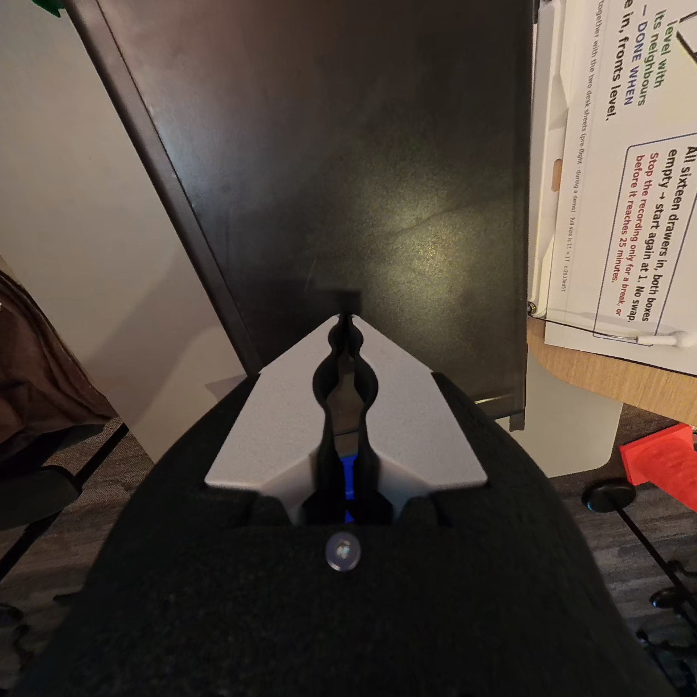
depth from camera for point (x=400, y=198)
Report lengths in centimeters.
13.0 centimeters
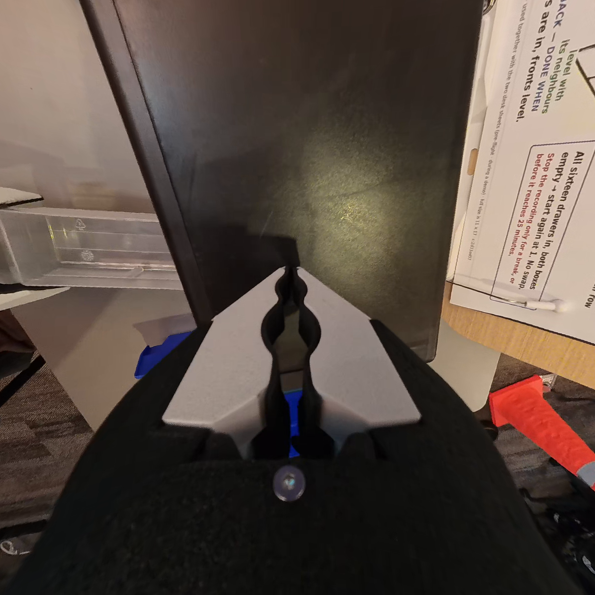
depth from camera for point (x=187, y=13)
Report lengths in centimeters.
10.1 centimeters
